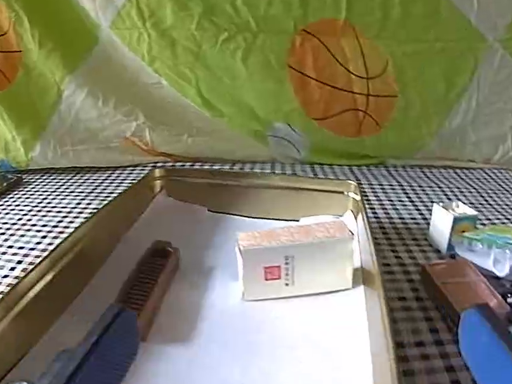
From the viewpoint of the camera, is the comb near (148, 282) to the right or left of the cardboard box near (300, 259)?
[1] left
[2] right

1

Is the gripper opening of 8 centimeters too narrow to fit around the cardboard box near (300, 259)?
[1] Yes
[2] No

2

